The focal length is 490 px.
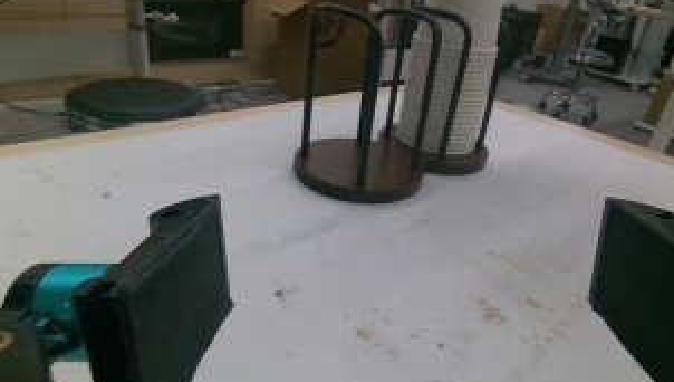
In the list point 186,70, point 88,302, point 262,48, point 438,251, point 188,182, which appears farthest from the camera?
point 262,48

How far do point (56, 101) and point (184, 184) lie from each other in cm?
246.3

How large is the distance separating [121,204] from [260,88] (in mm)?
2898

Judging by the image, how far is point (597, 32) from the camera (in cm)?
432.7

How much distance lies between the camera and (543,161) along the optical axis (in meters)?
0.493

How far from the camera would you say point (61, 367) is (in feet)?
0.671

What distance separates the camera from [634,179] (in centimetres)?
48.0

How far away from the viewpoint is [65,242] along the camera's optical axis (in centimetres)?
28.5

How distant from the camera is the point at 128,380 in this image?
0.221ft

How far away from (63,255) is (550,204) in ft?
1.165

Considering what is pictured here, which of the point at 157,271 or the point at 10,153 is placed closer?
the point at 157,271

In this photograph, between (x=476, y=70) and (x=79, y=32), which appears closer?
(x=476, y=70)

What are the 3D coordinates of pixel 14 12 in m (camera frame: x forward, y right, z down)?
(2.024, -1.268, -0.701)

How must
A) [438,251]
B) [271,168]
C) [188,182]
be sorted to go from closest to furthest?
[438,251] → [188,182] → [271,168]

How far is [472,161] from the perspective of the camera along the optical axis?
43.7cm

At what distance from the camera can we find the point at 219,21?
2.953 metres

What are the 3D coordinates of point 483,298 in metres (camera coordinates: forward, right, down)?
(0.273, 0.085, 0.062)

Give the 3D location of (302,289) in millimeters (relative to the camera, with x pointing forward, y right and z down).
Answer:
(265, -19, 54)

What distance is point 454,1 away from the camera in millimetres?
399

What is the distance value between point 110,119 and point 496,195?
97.2 cm

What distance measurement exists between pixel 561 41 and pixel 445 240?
14.730 feet

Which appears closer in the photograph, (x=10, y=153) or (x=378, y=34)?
(x=378, y=34)

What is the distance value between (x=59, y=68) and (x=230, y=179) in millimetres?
1771
